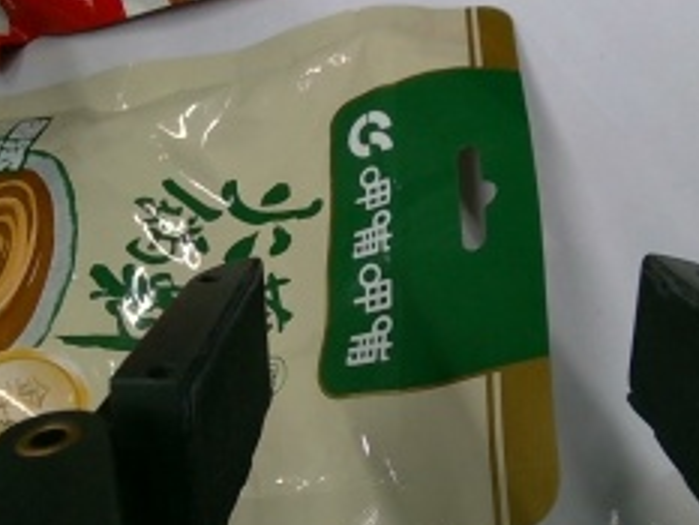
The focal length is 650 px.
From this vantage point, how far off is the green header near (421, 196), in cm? 13.8 cm
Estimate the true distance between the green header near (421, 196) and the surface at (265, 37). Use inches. 3.1 in
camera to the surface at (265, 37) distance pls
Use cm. 18.5 cm
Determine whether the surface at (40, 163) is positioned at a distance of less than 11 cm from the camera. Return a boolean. false
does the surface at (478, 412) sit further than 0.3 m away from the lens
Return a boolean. false
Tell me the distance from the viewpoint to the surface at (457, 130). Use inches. 5.5 in
